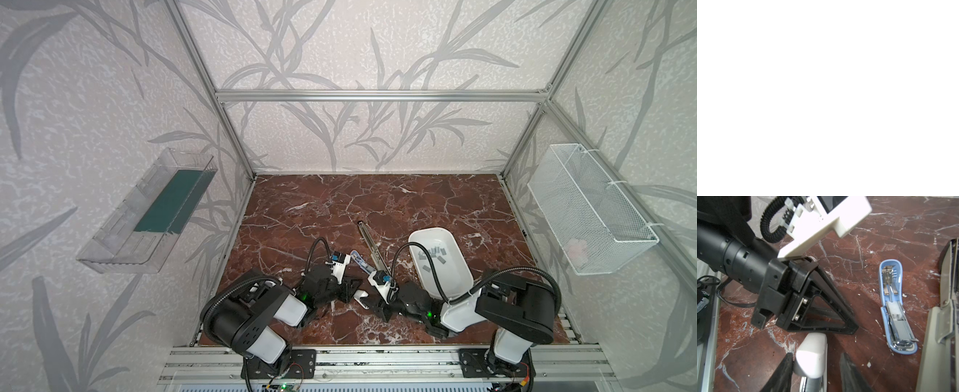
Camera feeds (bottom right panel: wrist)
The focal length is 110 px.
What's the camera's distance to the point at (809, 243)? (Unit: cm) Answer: Depth: 10.8 centimetres.
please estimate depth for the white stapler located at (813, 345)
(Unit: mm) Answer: Roughly 96 millimetres from the viewpoint.
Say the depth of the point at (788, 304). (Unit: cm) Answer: Roughly 10.3 centimetres.
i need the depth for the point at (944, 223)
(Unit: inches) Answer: Depth: 11.9 inches.
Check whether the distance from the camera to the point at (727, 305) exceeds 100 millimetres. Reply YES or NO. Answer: YES
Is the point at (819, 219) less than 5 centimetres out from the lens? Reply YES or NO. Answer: NO
